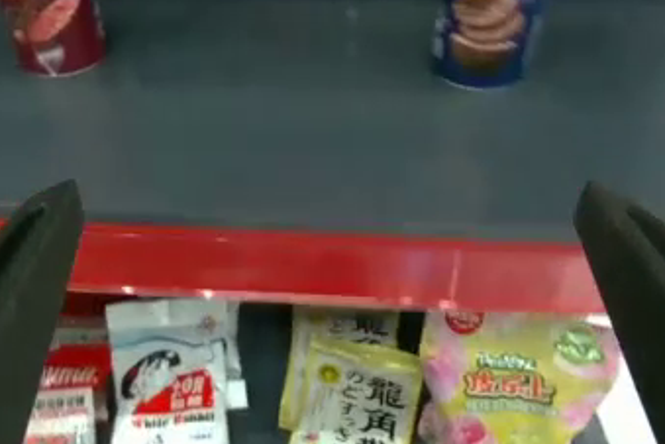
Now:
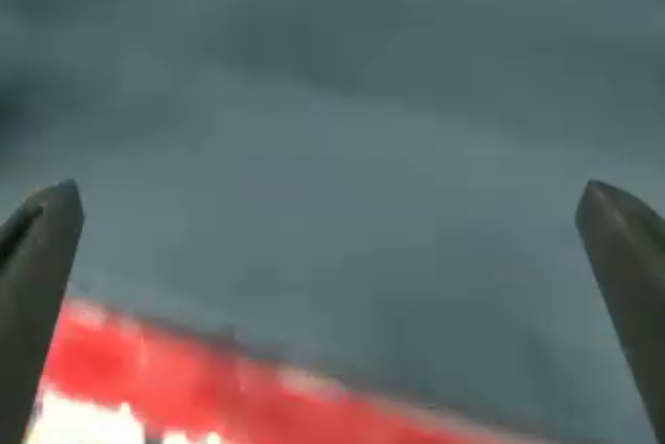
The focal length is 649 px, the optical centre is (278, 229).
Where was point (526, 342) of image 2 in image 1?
[286, 187]
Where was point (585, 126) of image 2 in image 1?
[325, 79]
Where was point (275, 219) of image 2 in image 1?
[131, 159]
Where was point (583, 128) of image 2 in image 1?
[324, 80]
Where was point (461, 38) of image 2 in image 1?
[246, 46]
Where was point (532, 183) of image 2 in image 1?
[291, 113]
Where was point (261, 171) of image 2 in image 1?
[120, 138]
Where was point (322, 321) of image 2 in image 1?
[164, 199]
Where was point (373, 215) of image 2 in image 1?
[192, 146]
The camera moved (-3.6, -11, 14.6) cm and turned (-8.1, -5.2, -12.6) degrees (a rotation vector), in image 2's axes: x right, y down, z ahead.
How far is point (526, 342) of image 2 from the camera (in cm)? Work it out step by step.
In image 1: (286, 187)
Lens distortion: small
Corrected for the turn = (286, 187) rotated by (8.1, 5.2, 12.6) degrees = (365, 103)
Parallax in y = 103 - 342 = -239 px
Pixels from centre = 103 - 229 = -126 px
Depth = (focal length × move down - pixels from centre × move ahead) / parallax = (649 × (-11) - (-126) × 14.6) / (-239) = (-7139 - (-1839.6)) / (-239) = -5299.4 / (-239) = 22.2 cm
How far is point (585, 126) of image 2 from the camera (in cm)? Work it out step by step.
In image 1: (325, 79)
Lens distortion: small
Corrected for the turn = (325, 79) rotated by (8.1, 5.2, 12.6) degrees = (432, -2)
Parallax in x = 432 - 585 = -153 px
Pixels from centre = 432 - 278 = 154 px
Depth = (focal length × move right - pixels from centre × move ahead) / parallax = (649 × (-3.6) - 154 × 14.6) / (-153) = (-2336.4 - 2248.4) / (-153) = -4584.8 / (-153) = 30.0 cm
